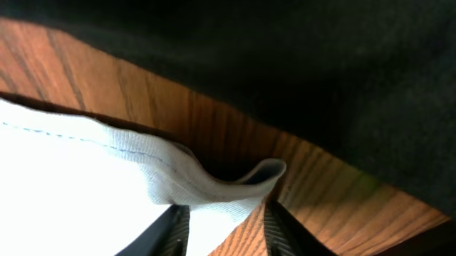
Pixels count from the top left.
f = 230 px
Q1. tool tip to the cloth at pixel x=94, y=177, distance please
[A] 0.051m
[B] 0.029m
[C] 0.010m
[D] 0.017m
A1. A

